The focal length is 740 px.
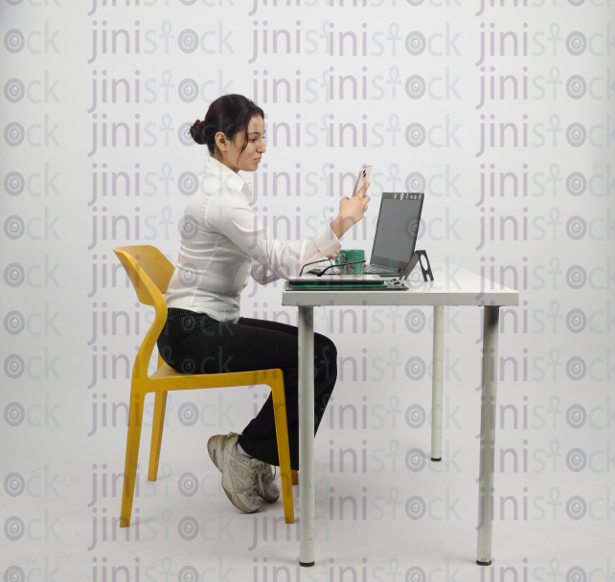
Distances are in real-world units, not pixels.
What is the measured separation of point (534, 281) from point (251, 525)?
1925mm

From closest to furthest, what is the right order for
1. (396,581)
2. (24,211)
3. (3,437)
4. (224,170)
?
1. (396,581)
2. (224,170)
3. (3,437)
4. (24,211)

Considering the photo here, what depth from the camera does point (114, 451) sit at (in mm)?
2717

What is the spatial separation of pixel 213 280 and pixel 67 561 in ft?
2.72

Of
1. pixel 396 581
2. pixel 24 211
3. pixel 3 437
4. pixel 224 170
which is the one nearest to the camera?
pixel 396 581

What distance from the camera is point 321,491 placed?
236 cm

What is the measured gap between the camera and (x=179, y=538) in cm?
200

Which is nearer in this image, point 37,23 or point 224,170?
point 224,170

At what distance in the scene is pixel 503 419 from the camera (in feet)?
10.0

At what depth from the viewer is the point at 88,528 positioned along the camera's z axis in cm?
205

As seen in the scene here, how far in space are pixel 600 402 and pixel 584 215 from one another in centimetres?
86

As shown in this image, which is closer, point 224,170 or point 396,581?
point 396,581

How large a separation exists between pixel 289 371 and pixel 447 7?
2.03 metres

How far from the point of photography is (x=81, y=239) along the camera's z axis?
332 centimetres

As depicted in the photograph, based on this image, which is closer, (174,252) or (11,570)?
(11,570)

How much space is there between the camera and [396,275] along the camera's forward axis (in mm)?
2117

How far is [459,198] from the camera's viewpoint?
132 inches

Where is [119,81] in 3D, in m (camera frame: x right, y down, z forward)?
(-0.83, -0.93, 3.27)

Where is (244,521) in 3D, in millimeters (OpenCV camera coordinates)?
(-180, 661, 2117)

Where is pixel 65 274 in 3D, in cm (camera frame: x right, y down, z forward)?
(-109, -8, 334)

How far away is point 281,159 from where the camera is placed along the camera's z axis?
10.8 feet

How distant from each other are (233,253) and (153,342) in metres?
0.35

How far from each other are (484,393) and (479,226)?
1.70 metres
